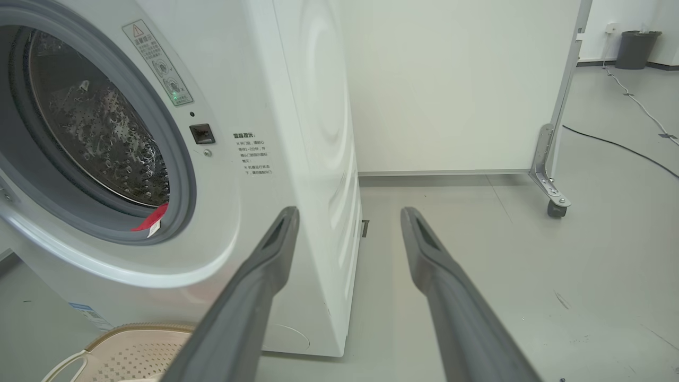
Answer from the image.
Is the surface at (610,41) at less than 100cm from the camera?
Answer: No.
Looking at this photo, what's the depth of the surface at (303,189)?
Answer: About 30.9cm.
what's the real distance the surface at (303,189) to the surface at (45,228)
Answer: Around 49.1cm, point to point.
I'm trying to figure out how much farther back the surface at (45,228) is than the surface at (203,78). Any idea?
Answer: 20.3cm.
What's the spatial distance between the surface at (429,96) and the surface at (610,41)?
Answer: Somewhere around 291.9cm.
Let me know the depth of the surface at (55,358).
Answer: 62.2cm, roughly.
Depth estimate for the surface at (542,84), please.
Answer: About 73.7cm from the camera.
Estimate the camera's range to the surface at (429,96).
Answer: It's 81.8cm away.
